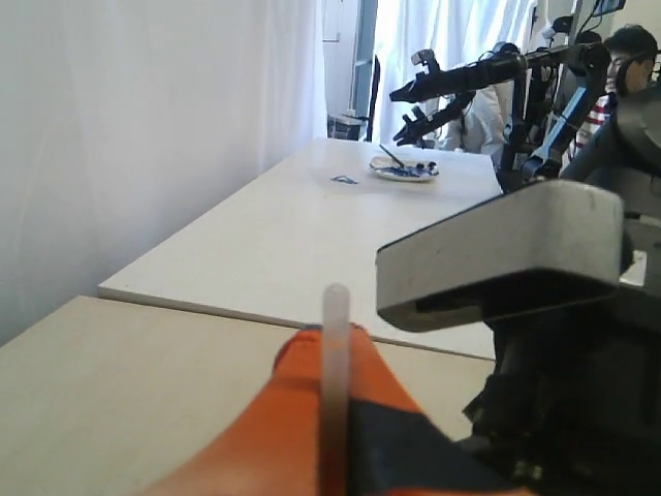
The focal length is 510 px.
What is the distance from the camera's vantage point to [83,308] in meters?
0.850

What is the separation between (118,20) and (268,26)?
76.2 cm

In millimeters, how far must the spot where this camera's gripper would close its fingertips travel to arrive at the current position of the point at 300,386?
34

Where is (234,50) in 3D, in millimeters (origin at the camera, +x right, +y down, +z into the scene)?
(-265, -491, 1436)

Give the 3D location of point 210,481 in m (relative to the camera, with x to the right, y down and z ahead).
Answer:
(-0.014, 0.030, 0.060)

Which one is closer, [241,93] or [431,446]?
[431,446]

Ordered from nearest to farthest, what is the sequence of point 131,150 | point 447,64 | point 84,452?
point 84,452, point 131,150, point 447,64

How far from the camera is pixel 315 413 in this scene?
0.268 ft

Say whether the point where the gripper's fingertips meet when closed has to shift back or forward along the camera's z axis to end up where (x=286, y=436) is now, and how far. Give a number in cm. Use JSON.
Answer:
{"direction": "back", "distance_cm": 4.8}

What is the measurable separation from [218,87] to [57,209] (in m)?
0.616

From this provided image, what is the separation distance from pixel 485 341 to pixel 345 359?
77.2 centimetres

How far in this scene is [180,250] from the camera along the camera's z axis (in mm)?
1068

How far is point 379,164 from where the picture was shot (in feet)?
5.999

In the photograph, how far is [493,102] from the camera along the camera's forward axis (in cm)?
294.2

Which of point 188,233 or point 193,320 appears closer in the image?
point 193,320

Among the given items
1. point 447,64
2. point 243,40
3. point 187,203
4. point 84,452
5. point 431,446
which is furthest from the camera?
point 447,64

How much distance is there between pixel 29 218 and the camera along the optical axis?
2.748ft

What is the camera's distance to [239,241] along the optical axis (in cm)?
113.5

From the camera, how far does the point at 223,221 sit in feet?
4.073

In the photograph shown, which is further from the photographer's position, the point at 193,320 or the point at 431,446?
the point at 193,320

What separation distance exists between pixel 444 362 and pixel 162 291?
492mm

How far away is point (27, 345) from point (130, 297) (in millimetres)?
179

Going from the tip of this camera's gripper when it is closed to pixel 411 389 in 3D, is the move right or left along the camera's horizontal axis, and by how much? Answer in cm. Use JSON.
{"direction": "right", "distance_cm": 11.0}

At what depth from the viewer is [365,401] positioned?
8.3 cm

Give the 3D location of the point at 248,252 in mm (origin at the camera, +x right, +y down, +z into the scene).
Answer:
(-172, 59, 1077)

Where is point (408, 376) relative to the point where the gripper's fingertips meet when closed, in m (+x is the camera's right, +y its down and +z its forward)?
(0.110, 0.183, 0.603)

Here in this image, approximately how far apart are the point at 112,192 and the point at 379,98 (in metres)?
2.857
